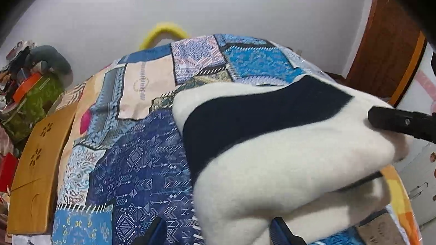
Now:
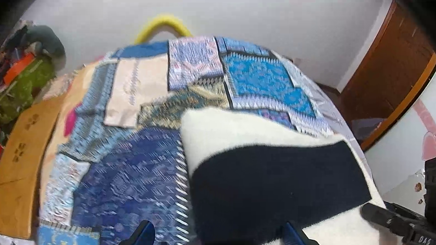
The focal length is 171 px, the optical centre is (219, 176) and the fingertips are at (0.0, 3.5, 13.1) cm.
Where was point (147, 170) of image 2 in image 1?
[160, 141]
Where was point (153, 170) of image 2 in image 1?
[166, 139]
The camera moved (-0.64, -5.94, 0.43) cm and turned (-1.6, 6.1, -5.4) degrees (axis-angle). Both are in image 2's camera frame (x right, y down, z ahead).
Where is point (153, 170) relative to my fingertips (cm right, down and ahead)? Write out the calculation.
Same point in image 1: (166, 139)
Lens distortion: small
Corrected for the turn = (166, 139) rotated by (1.6, -6.1, 5.4) degrees = (149, 126)
Disparity in y = 126 - 170 = -44 px
Pixels from centre = 126 - 176 = -50 px
Depth = (focal length × move down - pixels from centre × move ahead) / disparity = (171 × (-5.94) - (-50) × 0.43) / (-44) = (-1015.74 - (-21.5)) / (-44) = -994.24 / (-44) = 22.6 cm
Right of the camera ≈ -9.2 cm
Down from the camera ≈ -0.9 cm
Offset = (right, down, depth) - fingertips = (-9.2, -0.9, 22.6) - (0.0, 3.5, 13.1) = (-9.2, -4.4, 9.5) cm
Would closing now pinch that exact spot? no
